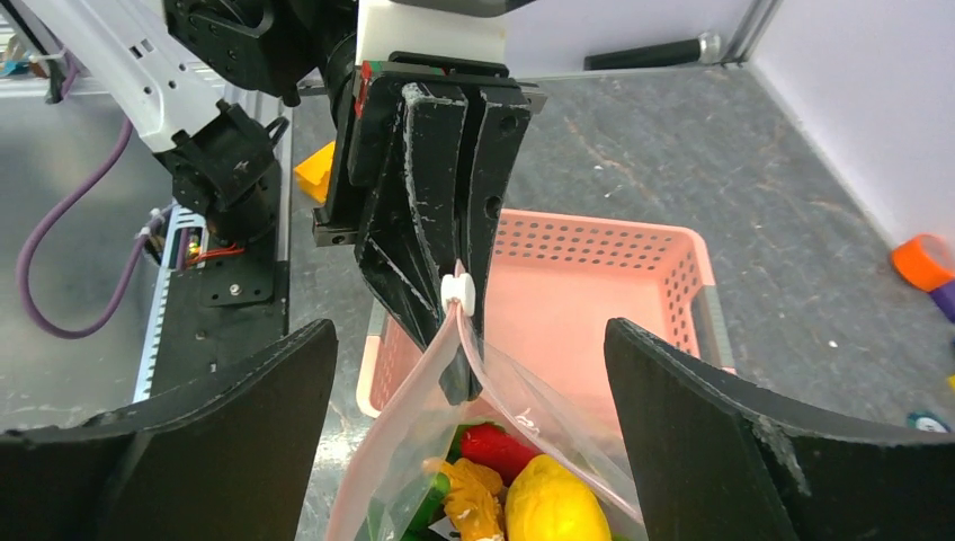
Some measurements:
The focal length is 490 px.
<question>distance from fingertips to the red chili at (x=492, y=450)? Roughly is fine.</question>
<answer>~7 inches.</answer>
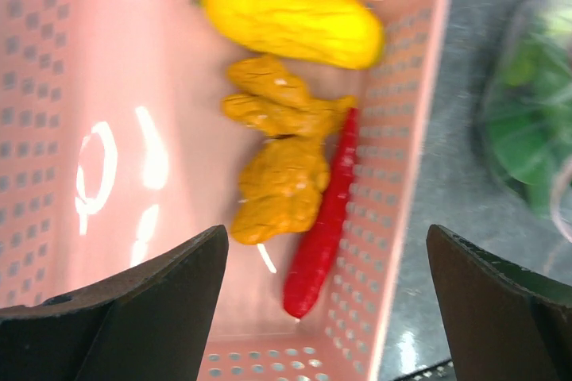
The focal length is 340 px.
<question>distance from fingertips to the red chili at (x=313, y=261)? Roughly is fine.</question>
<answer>~5 inches.</answer>
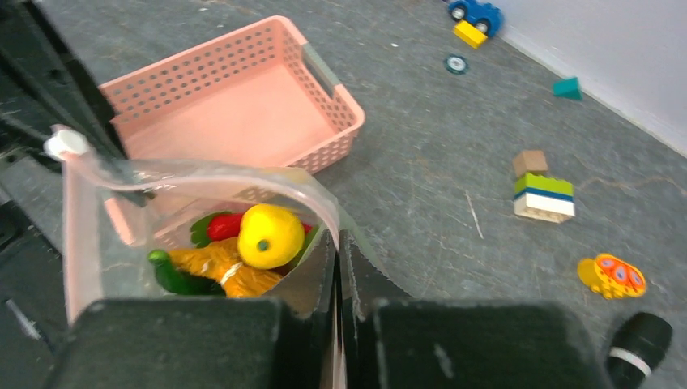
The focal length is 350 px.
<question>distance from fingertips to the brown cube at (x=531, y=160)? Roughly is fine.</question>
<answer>~17 inches.</answer>
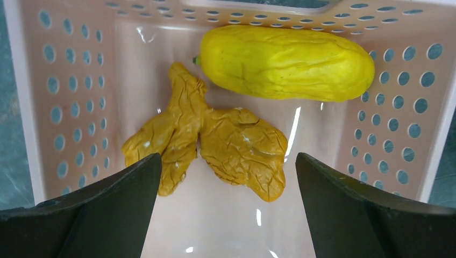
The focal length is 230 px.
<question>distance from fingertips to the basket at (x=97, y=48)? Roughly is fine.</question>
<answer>~4 inches.</answer>
